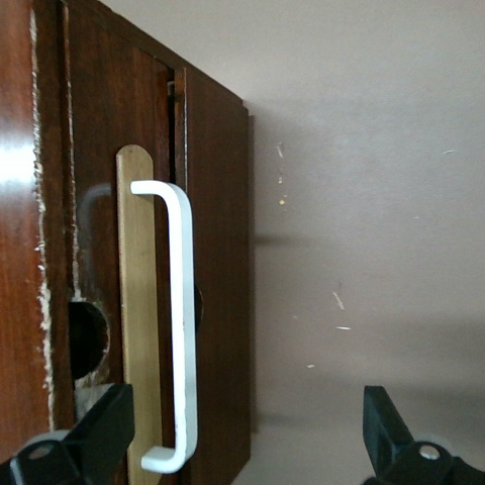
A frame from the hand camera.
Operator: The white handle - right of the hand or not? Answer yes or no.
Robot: No
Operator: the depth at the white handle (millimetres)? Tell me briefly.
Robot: Depth: 216 mm.
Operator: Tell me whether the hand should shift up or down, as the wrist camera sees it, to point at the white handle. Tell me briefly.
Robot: Down, in the image.
